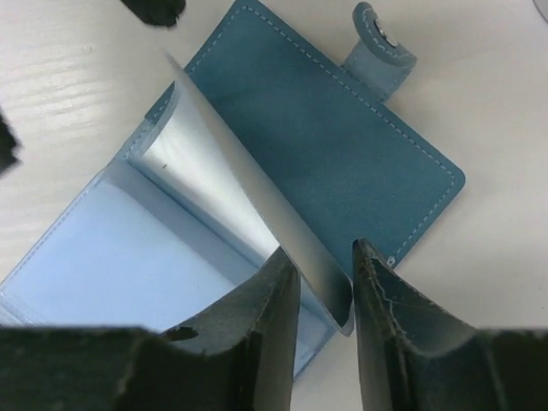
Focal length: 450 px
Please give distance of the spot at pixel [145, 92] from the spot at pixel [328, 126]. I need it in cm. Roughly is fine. 7
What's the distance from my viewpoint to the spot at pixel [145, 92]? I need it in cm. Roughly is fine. 17
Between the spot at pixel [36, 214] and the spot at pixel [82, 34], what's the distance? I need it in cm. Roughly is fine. 7
